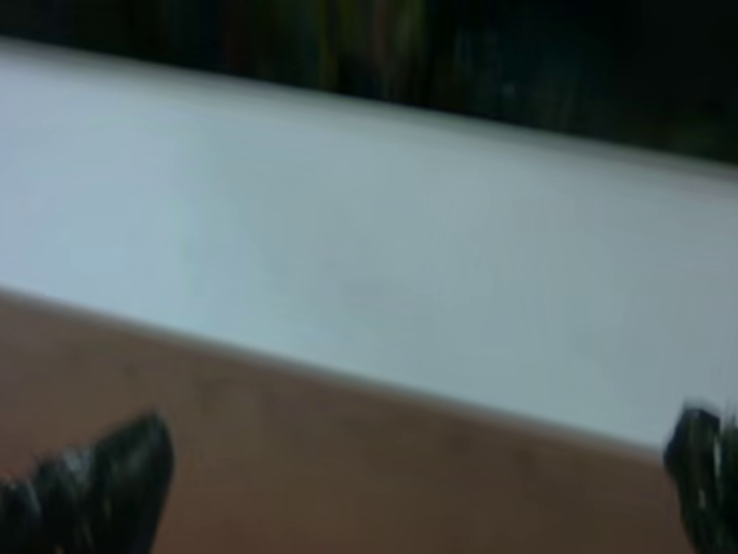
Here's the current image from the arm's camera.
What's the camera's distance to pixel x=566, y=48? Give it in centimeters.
Around 57.2 cm

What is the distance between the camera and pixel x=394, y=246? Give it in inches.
Around 26.3 in

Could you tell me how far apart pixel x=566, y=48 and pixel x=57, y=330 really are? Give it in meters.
Around 0.799 m

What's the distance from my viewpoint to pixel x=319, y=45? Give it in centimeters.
Around 64.6 cm

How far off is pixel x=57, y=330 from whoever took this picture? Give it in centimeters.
Around 77.0 cm

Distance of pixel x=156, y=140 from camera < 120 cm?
Yes

